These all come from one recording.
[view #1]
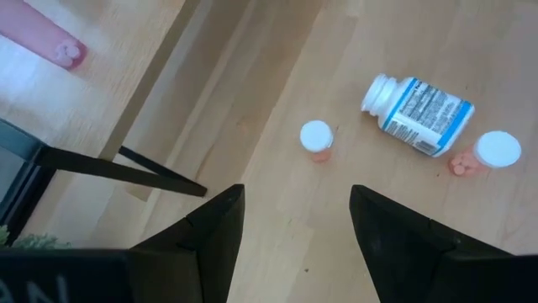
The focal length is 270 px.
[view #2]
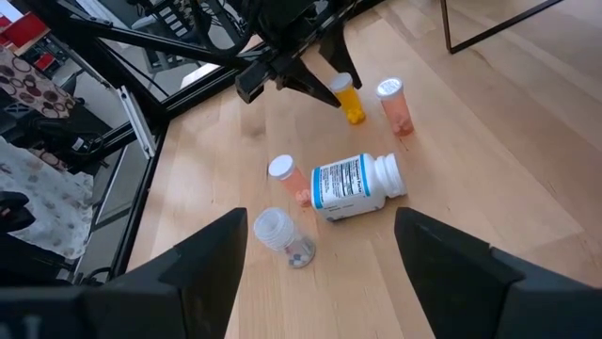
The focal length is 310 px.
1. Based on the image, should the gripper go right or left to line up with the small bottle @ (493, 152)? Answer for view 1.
Right
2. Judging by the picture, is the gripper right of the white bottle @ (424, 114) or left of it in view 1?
Left
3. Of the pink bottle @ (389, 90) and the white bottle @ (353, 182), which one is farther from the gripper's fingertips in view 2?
The pink bottle
